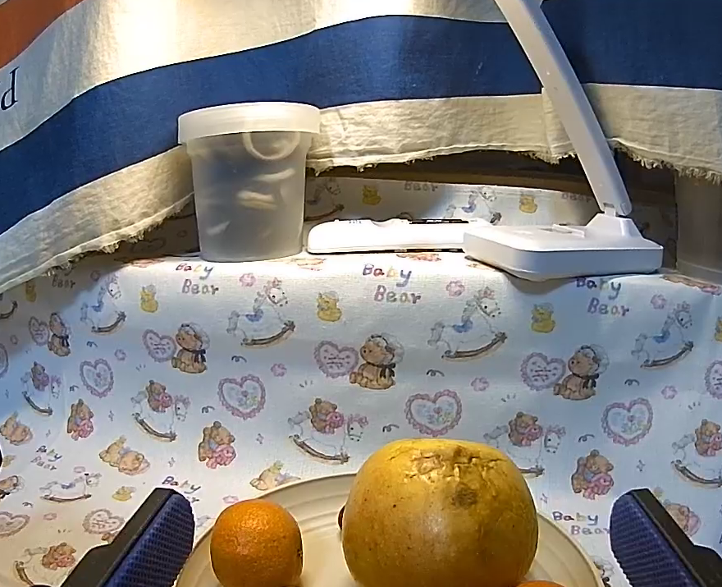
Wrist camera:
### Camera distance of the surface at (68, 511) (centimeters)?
26.8

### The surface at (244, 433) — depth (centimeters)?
33.8

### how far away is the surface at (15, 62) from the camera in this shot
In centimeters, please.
30.3

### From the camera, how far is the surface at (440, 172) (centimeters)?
42.5

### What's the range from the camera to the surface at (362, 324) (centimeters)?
31.0

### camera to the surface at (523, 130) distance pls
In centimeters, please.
38.1

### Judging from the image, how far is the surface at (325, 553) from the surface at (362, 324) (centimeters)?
13.8

